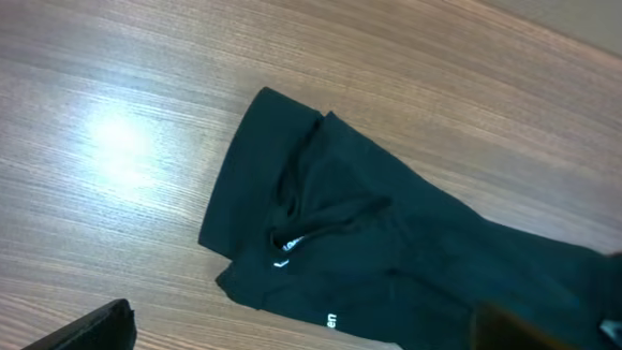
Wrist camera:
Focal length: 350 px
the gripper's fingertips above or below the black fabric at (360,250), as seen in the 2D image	below
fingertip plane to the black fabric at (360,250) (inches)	9.9
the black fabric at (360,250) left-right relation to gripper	right
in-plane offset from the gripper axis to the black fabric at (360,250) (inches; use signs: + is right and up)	(2.4, -6.1)
